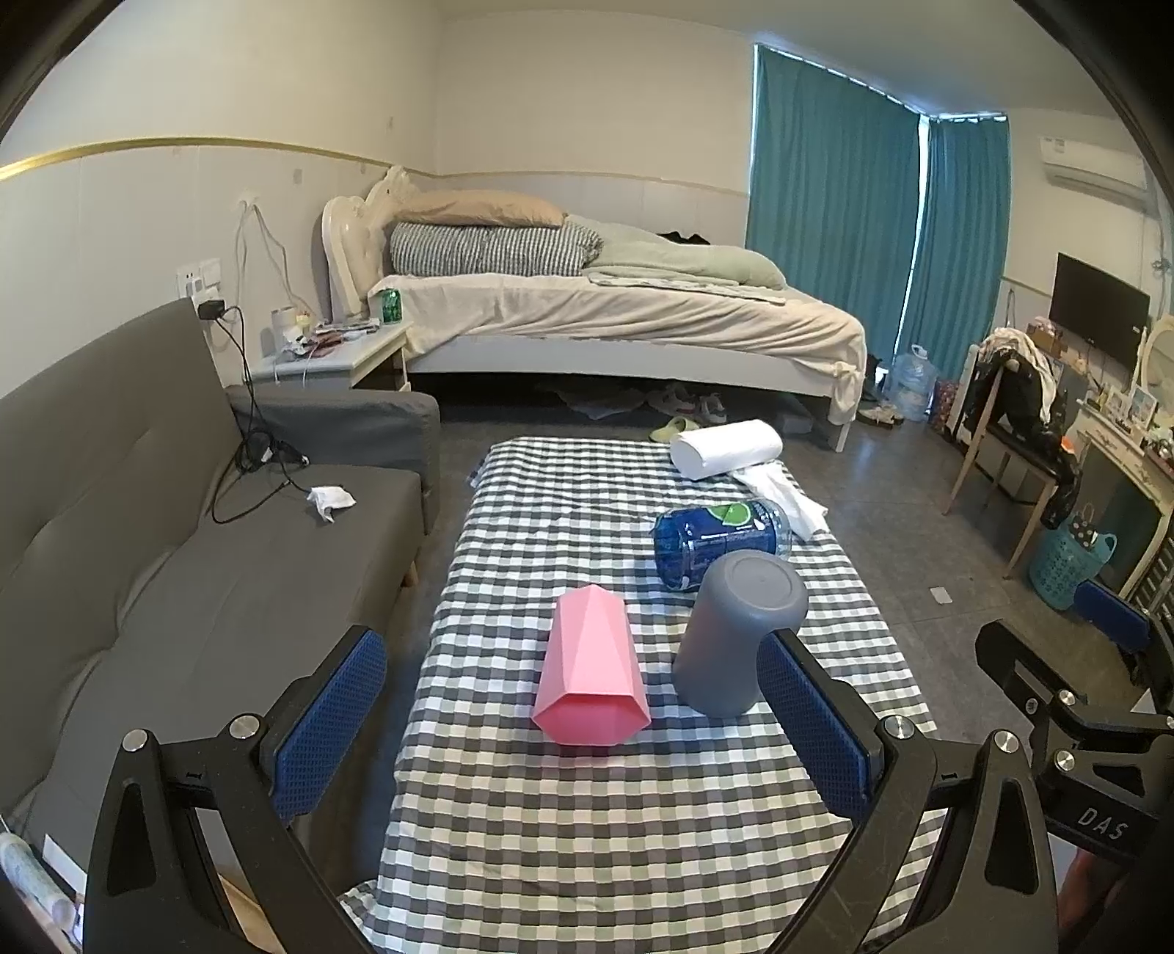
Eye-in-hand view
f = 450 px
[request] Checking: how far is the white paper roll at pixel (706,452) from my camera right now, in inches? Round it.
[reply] roughly 20 inches
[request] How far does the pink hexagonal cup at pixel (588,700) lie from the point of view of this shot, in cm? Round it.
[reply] roughly 23 centimeters
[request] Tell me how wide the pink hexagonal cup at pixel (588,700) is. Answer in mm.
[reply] roughly 58 millimeters
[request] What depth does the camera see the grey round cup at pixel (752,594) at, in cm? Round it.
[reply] roughly 24 centimeters
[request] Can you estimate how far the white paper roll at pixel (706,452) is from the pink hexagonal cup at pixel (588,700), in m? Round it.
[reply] roughly 0.35 meters
